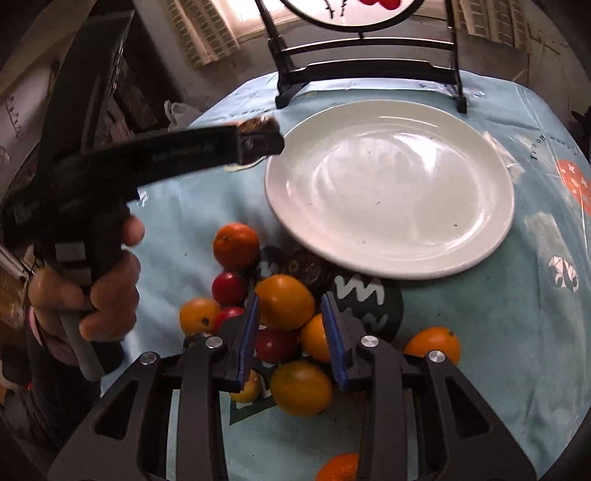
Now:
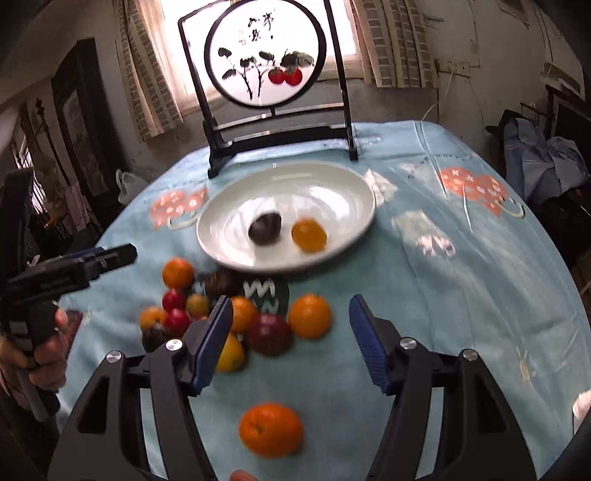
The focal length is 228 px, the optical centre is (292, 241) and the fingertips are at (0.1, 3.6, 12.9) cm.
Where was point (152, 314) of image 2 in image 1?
[197, 310]
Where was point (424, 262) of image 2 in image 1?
[553, 294]
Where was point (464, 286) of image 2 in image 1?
[577, 337]
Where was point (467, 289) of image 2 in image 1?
[578, 343]
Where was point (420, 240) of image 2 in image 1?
[553, 261]
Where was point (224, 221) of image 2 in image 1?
[303, 170]
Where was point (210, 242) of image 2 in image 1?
[284, 200]
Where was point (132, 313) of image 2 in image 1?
[170, 288]
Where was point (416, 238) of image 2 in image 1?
[550, 256]
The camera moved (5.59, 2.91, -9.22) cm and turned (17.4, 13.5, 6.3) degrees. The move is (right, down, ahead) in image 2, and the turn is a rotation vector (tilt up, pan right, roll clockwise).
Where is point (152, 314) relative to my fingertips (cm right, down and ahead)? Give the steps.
Same point in image 1: (197, 310)
Lens distortion: significant, but it mostly cancels in the depth
With the camera's turn undone = (197, 310) rotated by (-17.4, -13.5, -6.3) degrees = (115, 434)
Parallax in y = 434 - 314 = 120 px
Pixels from centre = 434 - 241 = 193 px
Depth = (focal length × move down - pixels from centre × move ahead) / parallax = (228 × 2.91 - 193 × (-9.22)) / 120 = (663.48 - (-1779.46)) / 120 = 2442.94 / 120 = 20.4 cm
Right of the camera ≈ -15.3 cm
Down from the camera ≈ 7.9 cm
From the fingertips = (right, down, depth) - fingertips = (-15.3, 7.9, 20.4) - (0.1, 3.6, 12.9) = (-15.4, 4.3, 7.5) cm
If I closed now, would that point be between the fingertips? no
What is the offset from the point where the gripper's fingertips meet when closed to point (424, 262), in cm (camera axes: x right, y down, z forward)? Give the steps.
Same point in image 1: (553, 294)
Lens distortion: significant, but it mostly cancels in the depth
With the camera's turn undone = (553, 294) rotated by (-17.4, -13.5, -6.3) degrees = (477, 330)
Parallax in y = 330 - 262 = 68 px
Pixels from centre = 330 - 241 = 89 px
Depth = (focal length × move down - pixels from centre × move ahead) / parallax = (228 × 2.91 - 89 × (-9.22)) / 68 = (663.48 - (-820.58)) / 68 = 1484.06 / 68 = 21.8 cm
Right of the camera ≈ 14.4 cm
Down from the camera ≈ 2.3 cm
From the fingertips = (right, down, depth) - fingertips = (14.4, 2.3, 21.8) - (0.1, 3.6, 12.9) = (14.3, -1.3, 8.9) cm
If I closed now, would that point be between the fingertips? no
